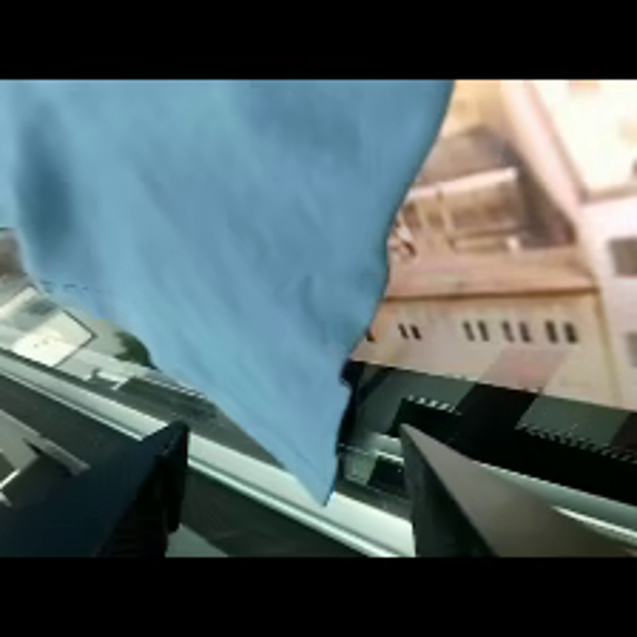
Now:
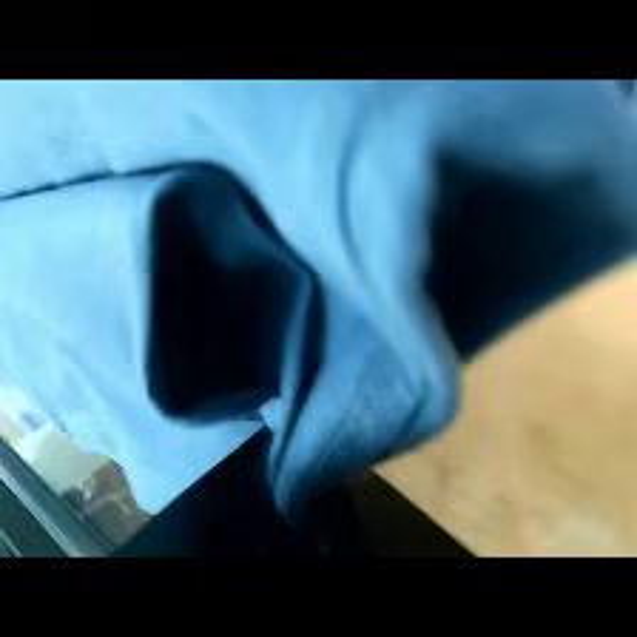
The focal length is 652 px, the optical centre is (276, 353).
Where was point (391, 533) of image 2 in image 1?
on the gripper
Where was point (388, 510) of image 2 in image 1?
on the gripper
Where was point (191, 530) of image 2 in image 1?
on the gripper
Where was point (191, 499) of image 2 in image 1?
on the gripper
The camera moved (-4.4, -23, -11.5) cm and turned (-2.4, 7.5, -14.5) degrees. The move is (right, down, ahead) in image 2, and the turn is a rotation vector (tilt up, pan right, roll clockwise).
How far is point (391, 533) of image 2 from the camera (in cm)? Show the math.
Match in image 1: it moves with the camera, so can't triangulate
Estimated depth ≈ 10.6 cm
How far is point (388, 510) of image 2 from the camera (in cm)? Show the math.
Match in image 1: it moves with the camera, so can't triangulate
Estimated depth ≈ 11.5 cm
